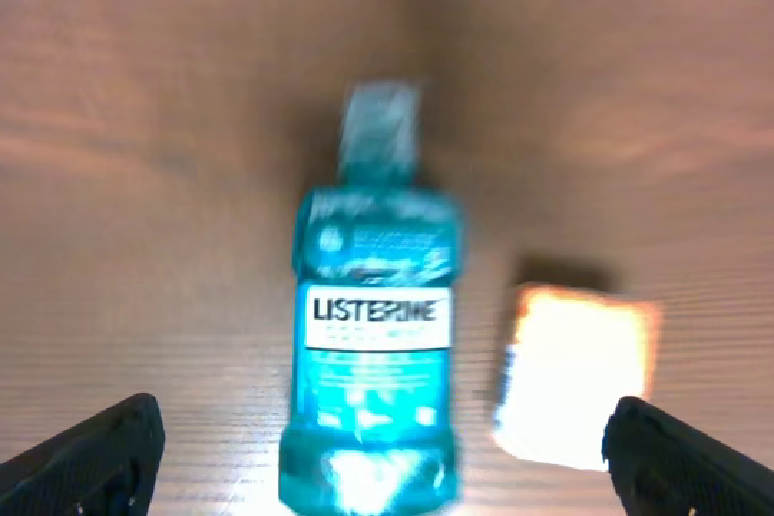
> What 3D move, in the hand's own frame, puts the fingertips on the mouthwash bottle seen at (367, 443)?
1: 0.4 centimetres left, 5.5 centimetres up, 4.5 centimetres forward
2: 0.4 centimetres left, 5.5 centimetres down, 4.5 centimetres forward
2
